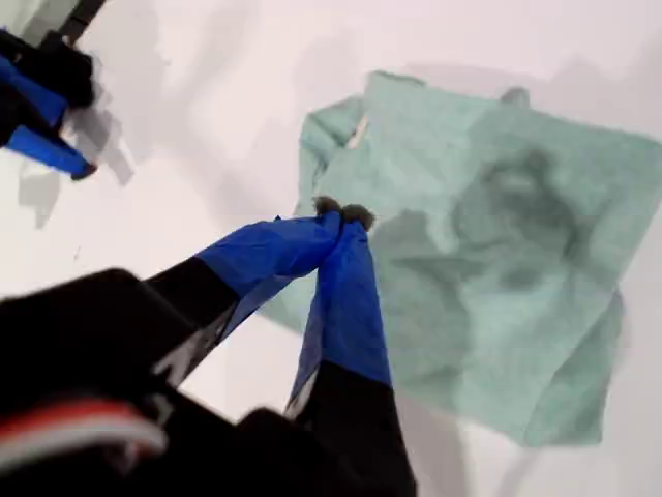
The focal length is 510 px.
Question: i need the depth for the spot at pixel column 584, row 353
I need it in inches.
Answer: 10.7

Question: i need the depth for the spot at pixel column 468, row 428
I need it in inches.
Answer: 11.3

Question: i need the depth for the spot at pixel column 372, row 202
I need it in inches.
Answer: 13.1

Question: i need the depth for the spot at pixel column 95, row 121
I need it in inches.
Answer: 18.6

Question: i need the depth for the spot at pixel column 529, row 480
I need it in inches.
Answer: 10.6

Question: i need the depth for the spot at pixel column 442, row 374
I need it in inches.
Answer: 11.8

